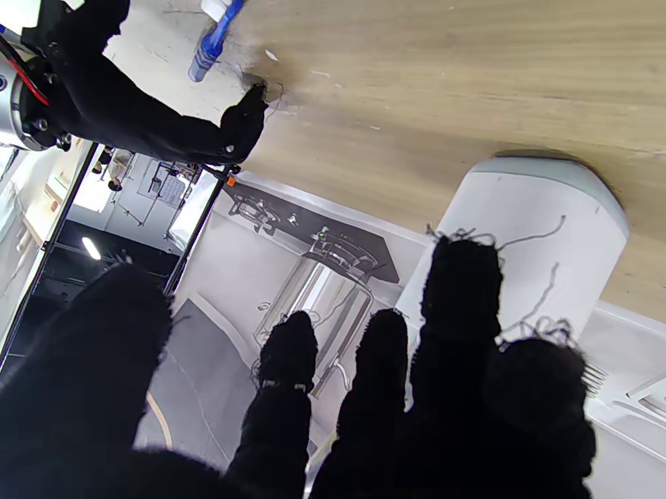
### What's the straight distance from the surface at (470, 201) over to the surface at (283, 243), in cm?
73.9 centimeters

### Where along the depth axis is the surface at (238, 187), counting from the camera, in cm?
111.8 centimeters

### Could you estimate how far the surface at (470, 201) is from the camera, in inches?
8.7 inches

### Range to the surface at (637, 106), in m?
0.136 meters

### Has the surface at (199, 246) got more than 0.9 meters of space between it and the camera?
yes

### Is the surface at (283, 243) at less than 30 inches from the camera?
no

